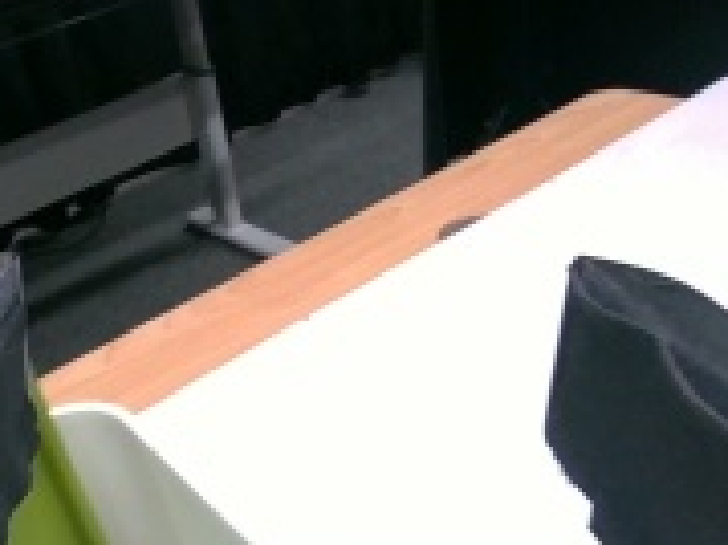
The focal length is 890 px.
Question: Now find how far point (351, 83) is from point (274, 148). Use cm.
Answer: approximately 42.0 centimeters

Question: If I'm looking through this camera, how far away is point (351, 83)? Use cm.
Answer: approximately 273.5 centimeters

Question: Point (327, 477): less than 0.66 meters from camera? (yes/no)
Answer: yes

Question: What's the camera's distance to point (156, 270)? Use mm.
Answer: approximately 1949 millimeters

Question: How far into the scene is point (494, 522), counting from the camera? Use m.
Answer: approximately 0.326 meters

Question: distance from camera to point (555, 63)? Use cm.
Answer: approximately 166.0 centimeters

